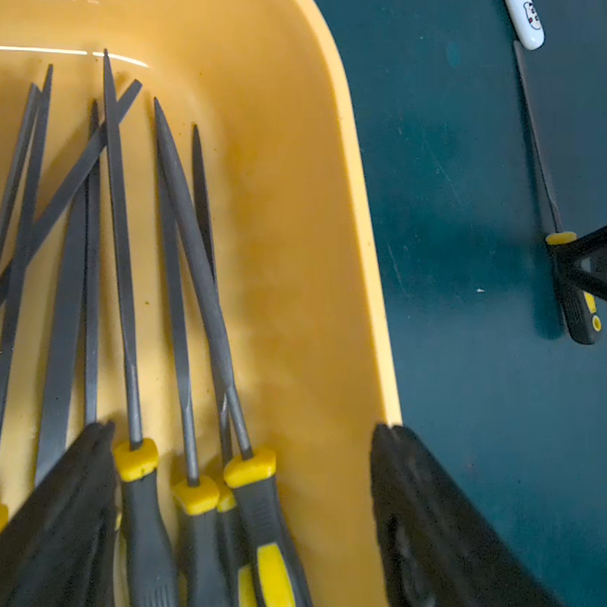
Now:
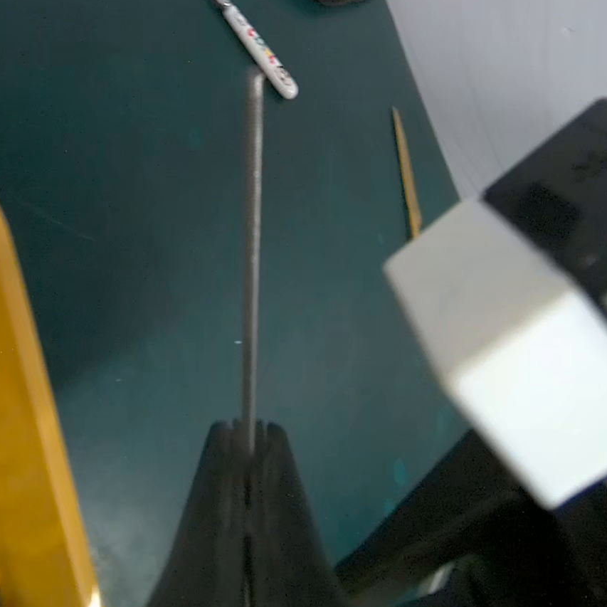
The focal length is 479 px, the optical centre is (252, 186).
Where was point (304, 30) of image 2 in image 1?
out of view
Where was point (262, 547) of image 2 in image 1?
on the gripper
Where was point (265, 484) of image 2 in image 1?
on the gripper
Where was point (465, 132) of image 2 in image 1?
out of view
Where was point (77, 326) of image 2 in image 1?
hidden
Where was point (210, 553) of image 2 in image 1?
on the gripper
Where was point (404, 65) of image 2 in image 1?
out of view
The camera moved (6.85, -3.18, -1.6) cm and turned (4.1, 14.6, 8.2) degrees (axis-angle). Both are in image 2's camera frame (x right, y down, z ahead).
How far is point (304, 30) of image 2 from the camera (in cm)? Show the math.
Same point in image 1: out of view, so can't triangulate
Estimated depth ≈ 43.2 cm
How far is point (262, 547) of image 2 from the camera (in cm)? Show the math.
Same point in image 1: it moves with the camera, so can't triangulate
Estimated depth ≈ 6.6 cm
